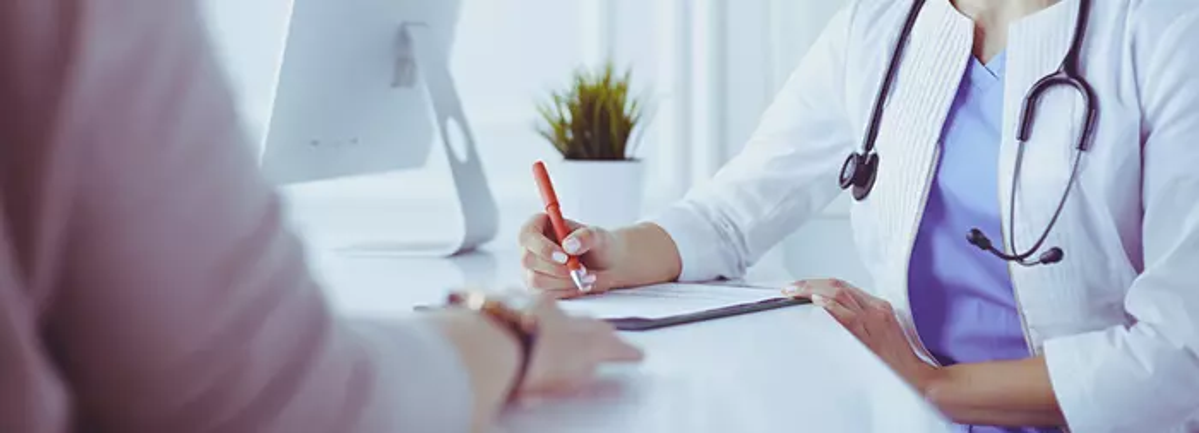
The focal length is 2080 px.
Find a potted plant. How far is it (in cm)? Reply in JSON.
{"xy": [596, 148], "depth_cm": 246.4}
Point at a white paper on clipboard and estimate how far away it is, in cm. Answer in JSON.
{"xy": [667, 300], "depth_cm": 198.1}
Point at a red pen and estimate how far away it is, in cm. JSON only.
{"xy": [559, 223], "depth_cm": 209.3}
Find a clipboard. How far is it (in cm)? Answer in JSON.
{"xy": [703, 315], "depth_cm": 187.1}
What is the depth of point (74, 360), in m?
1.231
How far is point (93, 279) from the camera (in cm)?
121.1
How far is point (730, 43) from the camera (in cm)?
278.5
